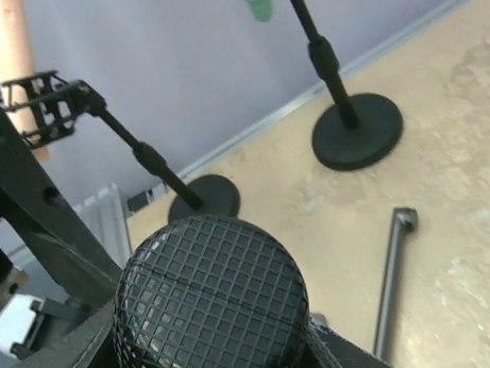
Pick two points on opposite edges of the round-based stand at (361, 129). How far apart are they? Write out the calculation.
Real size ≈ 10.6 cm
Edge pixels: (316, 155), (398, 109)
Apparent size = √((398 - 316)² + (155 - 109)²) = 94 px
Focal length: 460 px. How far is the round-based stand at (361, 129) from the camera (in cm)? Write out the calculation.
Depth = focal length · real size / apparent size = 460 · 10.6 / 94 = 51.9 cm
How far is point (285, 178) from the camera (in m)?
0.596
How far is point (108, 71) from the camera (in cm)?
60.8
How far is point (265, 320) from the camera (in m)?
0.106
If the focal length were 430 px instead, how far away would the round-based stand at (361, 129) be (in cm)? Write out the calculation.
Depth = focal length · real size / apparent size = 430 · 10.6 / 94 = 48.5 cm
